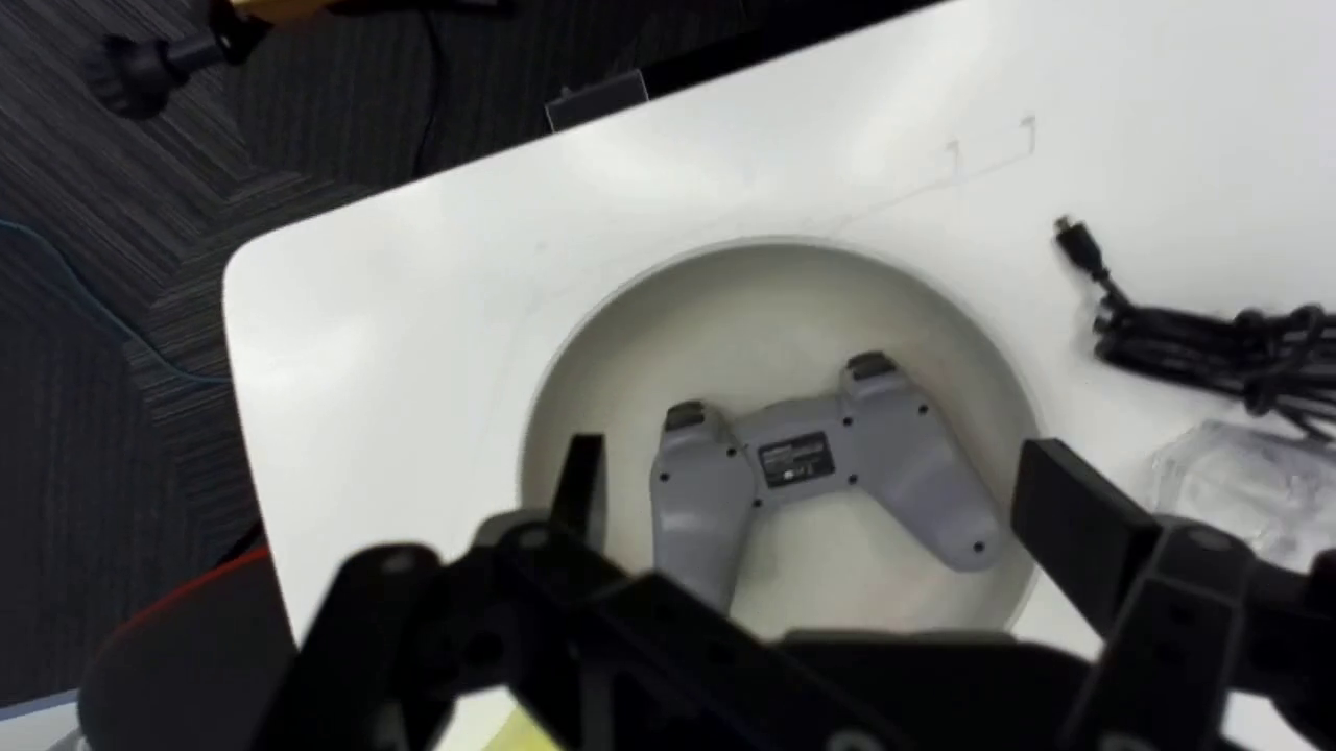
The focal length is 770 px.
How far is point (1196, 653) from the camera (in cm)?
8.5
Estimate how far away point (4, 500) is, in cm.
129.3
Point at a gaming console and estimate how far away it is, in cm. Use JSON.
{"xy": [808, 465], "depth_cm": 33.0}
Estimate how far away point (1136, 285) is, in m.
0.341
